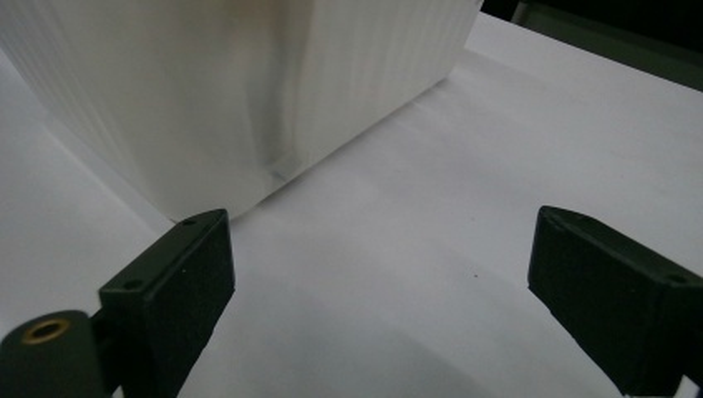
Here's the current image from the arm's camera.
> Is the surface at (353, 354) at a shallower depth than the surface at (634, 113)? Reply YES or NO.
YES
> Distance of the surface at (461, 32) relative to the surface at (562, 52)? Reply in plain English.
The straight-line distance between the surface at (562, 52) and the surface at (461, 32) is 0.190 metres.
> Identify the one closer to the camera: the surface at (87, 101) or the surface at (562, 52). Reply in plain English.
Weighing the surface at (87, 101) against the surface at (562, 52) for camera distance, the nearer is the surface at (87, 101).
